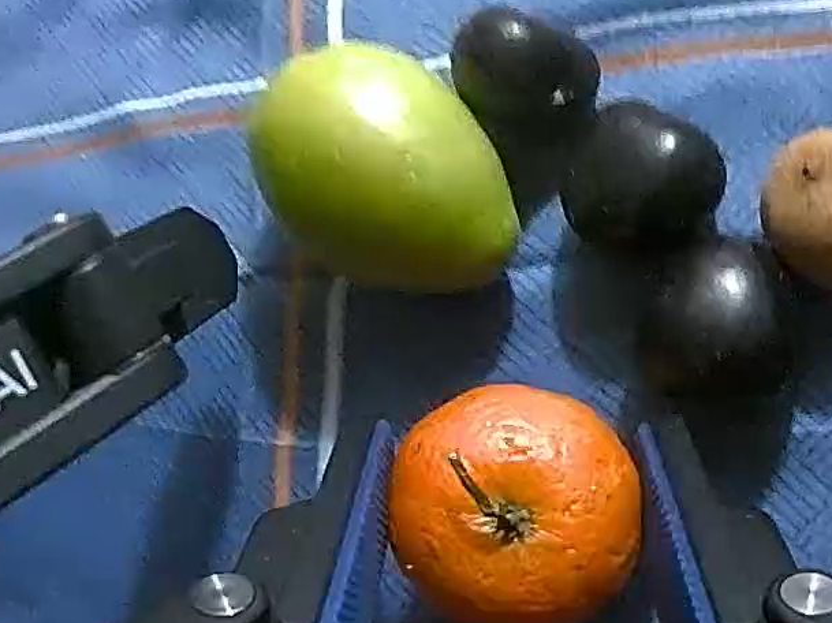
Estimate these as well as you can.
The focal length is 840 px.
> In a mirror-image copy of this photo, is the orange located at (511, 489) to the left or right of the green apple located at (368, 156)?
Left.
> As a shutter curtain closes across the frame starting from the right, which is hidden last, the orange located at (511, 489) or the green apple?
The green apple.
